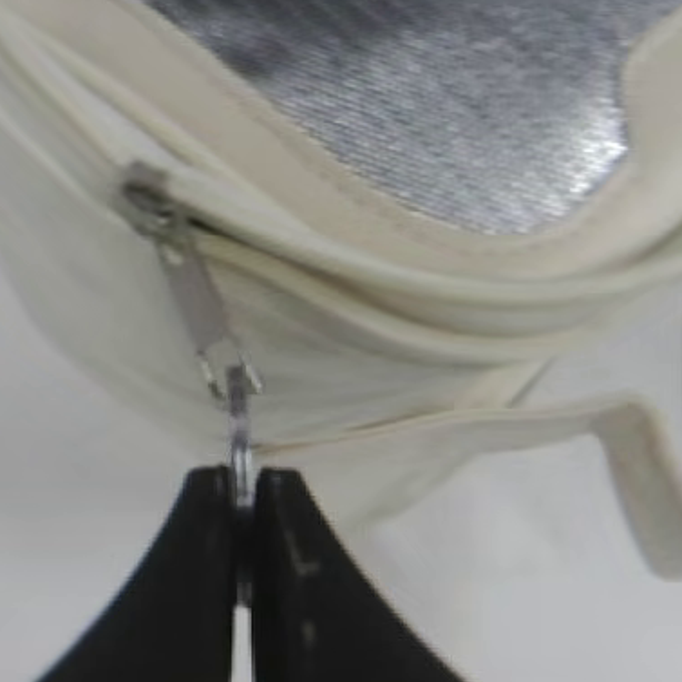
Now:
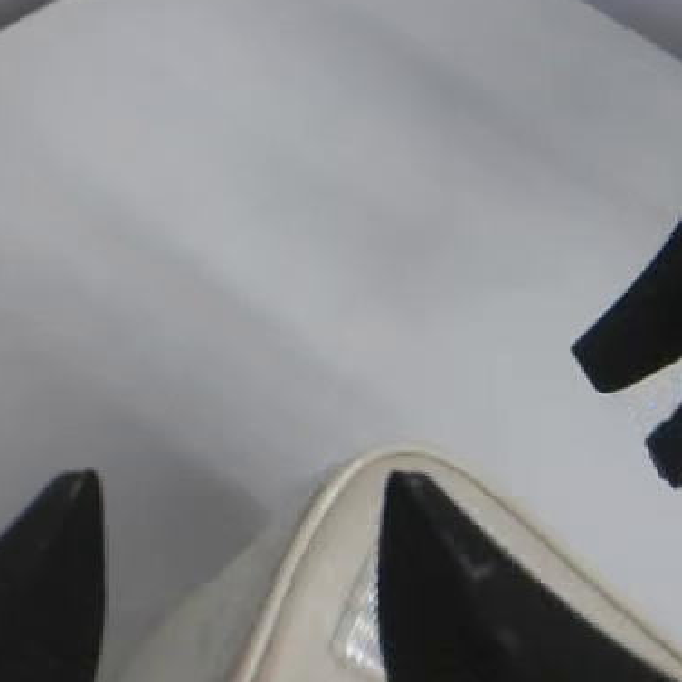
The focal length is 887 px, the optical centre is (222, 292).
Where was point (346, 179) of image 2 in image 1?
out of view
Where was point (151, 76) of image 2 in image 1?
out of view
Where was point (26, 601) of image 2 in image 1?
on the gripper
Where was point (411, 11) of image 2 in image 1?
out of view
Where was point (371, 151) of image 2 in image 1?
out of view
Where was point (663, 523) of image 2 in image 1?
out of view
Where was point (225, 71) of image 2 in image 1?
out of view
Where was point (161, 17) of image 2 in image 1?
out of view
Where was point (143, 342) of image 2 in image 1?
out of view
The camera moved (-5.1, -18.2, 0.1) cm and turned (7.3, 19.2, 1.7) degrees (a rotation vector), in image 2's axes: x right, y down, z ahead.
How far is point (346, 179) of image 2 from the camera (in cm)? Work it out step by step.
In image 1: out of view, so can't triangulate
Depth by eye ≈ 51.0 cm
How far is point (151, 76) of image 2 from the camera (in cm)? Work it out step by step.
In image 1: out of view, so can't triangulate
Depth by eye ≈ 51.4 cm
